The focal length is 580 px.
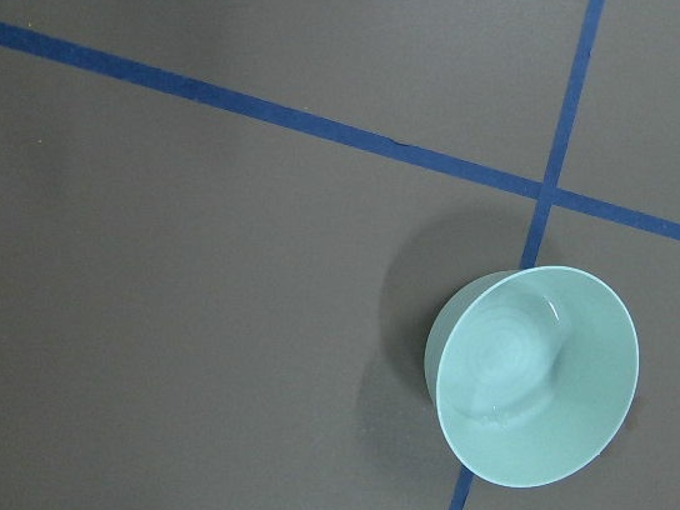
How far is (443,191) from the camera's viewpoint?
316 millimetres

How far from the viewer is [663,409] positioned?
37.1cm

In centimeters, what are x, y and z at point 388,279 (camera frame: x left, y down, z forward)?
(-2.6, 1.3, 31.6)

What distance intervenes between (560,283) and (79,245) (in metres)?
0.244

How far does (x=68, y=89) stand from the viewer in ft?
0.880

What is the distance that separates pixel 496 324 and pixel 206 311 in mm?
160

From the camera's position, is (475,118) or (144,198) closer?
(144,198)

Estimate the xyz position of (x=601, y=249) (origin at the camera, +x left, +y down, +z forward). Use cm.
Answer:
(-15.7, -0.3, 34.3)

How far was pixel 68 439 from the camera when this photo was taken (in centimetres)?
29.2

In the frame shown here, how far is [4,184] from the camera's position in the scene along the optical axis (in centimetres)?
26.9

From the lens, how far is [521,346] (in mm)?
335

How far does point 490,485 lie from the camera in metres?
0.351

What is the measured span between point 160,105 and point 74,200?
60mm

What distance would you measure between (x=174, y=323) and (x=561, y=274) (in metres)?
0.199

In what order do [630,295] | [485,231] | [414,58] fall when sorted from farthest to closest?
[630,295] > [485,231] > [414,58]

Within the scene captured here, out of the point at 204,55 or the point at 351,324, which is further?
the point at 351,324

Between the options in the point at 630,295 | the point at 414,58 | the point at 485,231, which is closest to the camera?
the point at 414,58

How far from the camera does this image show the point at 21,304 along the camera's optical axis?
278mm

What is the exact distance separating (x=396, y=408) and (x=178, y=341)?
12.6 centimetres

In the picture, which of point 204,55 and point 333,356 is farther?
point 333,356

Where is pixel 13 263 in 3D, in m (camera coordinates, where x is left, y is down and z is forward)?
(0.152, 0.004, 0.275)

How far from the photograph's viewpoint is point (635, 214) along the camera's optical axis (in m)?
0.344

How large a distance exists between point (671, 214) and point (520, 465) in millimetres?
180
